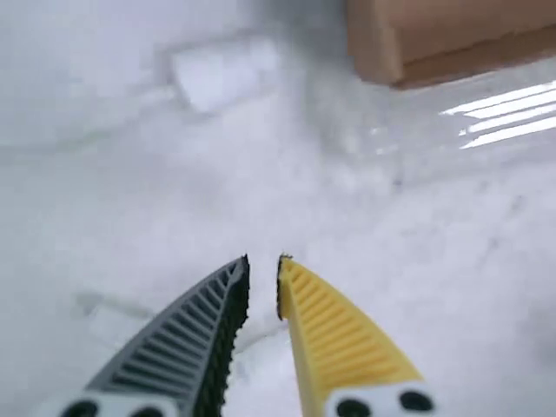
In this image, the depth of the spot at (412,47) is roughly 161 mm.
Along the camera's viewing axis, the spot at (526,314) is 196 mm out.
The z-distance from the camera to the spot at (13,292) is 200 mm.
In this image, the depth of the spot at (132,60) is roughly 170 mm.
